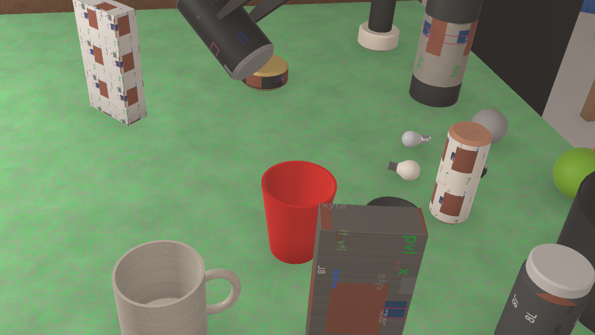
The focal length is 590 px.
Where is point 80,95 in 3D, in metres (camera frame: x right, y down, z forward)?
(-0.367, -0.121, 0.990)

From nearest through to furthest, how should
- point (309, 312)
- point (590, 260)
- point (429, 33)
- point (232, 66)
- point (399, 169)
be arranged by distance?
point (309, 312) → point (590, 260) → point (232, 66) → point (399, 169) → point (429, 33)

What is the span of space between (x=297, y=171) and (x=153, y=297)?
0.22 meters

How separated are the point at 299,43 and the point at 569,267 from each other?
2.563 ft

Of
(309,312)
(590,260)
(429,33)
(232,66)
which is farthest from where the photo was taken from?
(429,33)

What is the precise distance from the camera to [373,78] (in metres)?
1.10

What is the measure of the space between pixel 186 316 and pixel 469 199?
1.304ft

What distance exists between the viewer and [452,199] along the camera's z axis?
75.5 cm

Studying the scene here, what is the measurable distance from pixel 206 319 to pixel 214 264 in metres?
0.10

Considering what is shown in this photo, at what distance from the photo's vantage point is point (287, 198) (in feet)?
2.39

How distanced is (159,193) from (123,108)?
188 mm

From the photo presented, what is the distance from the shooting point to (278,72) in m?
1.03

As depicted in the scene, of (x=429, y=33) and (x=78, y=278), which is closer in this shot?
(x=78, y=278)

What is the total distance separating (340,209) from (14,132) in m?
0.60

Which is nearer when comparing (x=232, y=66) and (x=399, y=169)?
(x=232, y=66)

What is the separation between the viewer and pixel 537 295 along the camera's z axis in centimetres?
55.0

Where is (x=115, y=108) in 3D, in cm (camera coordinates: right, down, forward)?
(-28.7, -9.3, 92.3)

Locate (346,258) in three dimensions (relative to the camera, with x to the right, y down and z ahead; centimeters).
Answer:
(4.3, 8.0, 51.7)

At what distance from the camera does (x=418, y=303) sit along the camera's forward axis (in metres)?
0.67

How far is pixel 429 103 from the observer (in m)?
1.03

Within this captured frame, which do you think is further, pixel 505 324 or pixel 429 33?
pixel 429 33

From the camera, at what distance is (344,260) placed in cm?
51.9

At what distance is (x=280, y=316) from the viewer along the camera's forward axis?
644 millimetres
